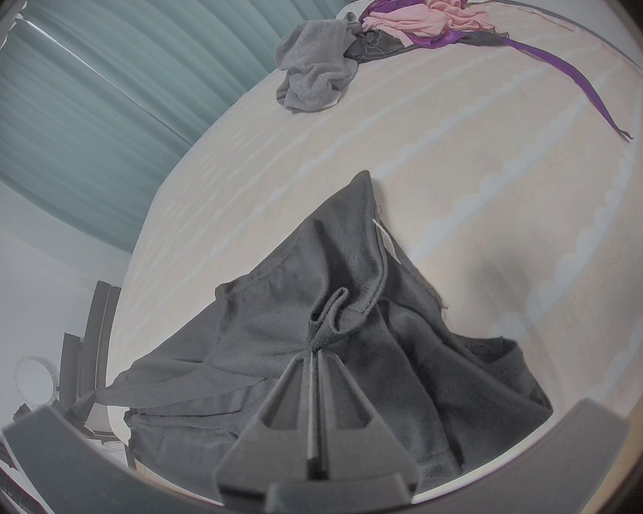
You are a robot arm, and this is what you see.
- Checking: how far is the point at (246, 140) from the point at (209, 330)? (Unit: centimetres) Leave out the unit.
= 40.1
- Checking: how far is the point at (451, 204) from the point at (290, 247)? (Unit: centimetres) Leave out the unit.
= 12.7
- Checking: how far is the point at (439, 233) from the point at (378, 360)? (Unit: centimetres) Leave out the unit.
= 9.1
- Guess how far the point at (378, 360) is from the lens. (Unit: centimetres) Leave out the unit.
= 10.0
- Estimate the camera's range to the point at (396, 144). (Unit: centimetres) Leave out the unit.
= 16.8
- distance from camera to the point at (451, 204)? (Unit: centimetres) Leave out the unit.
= 12.4
